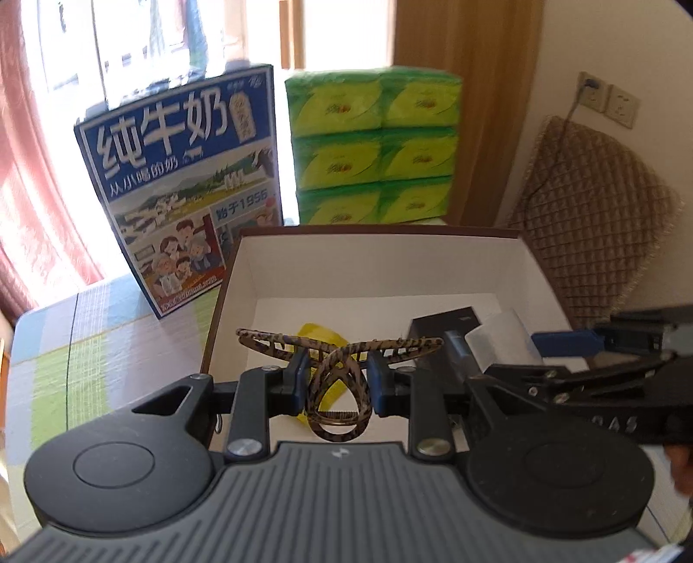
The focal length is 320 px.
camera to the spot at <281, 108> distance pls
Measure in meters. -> 0.385
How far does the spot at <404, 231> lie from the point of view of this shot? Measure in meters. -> 0.355
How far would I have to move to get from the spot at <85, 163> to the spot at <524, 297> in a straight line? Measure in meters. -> 0.508
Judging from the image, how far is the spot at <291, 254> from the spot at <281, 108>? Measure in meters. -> 0.201
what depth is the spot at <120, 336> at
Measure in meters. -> 0.369
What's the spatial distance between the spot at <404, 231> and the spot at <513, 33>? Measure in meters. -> 0.631
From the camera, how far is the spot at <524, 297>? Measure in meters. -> 0.354
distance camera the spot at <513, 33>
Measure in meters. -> 0.509
